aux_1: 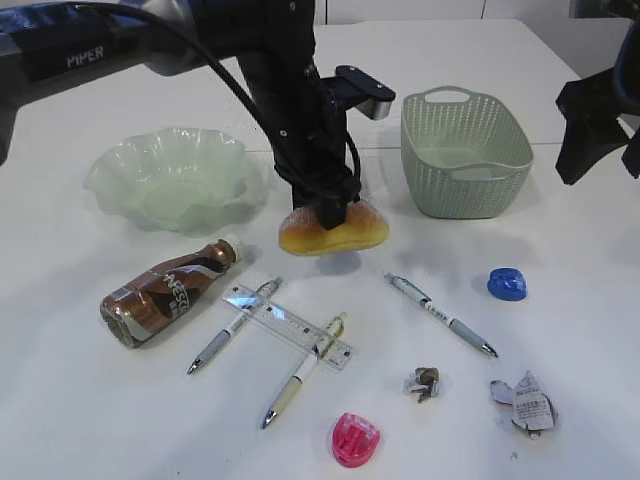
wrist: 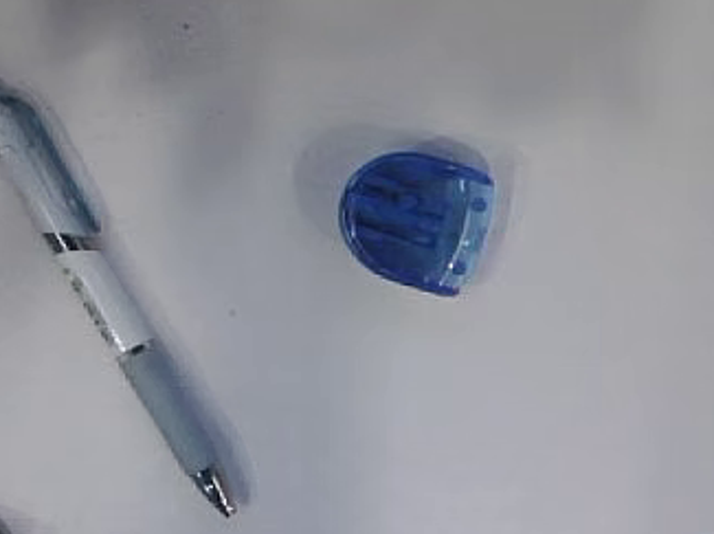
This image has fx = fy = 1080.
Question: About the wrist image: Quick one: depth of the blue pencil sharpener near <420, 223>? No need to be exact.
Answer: 297mm

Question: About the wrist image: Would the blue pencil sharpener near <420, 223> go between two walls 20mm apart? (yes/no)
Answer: No

